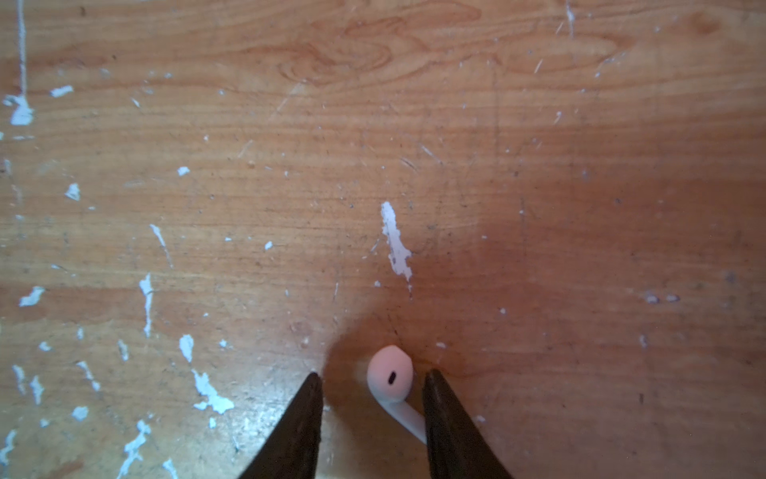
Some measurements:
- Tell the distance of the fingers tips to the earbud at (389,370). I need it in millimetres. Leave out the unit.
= 8
